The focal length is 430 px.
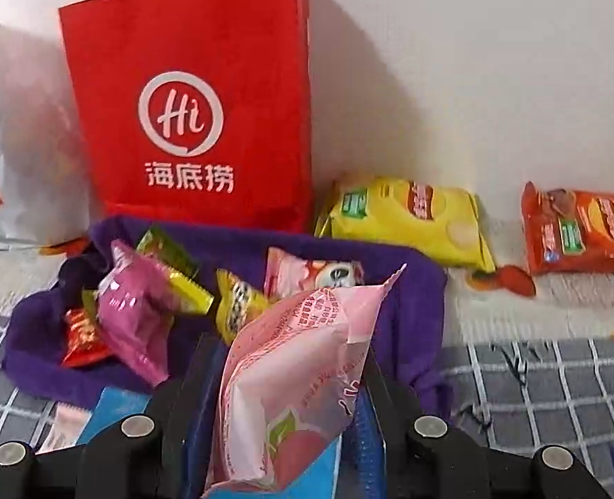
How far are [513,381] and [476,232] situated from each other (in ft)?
0.577

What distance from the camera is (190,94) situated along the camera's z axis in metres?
0.351

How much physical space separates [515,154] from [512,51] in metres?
0.128

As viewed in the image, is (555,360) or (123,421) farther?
(555,360)

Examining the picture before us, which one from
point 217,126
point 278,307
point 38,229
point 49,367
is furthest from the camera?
point 38,229

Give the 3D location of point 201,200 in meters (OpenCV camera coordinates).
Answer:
(-0.105, -0.049, 0.417)

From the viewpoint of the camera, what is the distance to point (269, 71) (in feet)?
1.074

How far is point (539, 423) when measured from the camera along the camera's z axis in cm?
28.2

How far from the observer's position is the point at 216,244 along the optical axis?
1.408 feet

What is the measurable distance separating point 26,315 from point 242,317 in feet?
0.639

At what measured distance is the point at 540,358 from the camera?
32.7 cm

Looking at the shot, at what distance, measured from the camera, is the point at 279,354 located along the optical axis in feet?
0.293

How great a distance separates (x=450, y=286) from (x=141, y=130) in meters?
0.341

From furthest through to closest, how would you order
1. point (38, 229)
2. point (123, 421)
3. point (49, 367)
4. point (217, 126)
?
point (38, 229) > point (217, 126) > point (49, 367) > point (123, 421)

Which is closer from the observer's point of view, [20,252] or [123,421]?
[123,421]

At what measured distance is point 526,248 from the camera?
0.470m

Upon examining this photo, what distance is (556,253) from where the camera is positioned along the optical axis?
0.420 m

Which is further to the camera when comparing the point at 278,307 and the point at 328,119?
the point at 328,119

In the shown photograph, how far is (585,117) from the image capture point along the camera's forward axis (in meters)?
0.424

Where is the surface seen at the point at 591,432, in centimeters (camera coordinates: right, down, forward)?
(23.1, 14.9, 26.8)

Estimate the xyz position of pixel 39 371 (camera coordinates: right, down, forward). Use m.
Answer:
(-0.202, 0.095, 0.272)

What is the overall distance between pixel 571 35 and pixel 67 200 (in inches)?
23.54

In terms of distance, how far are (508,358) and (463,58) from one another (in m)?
0.304
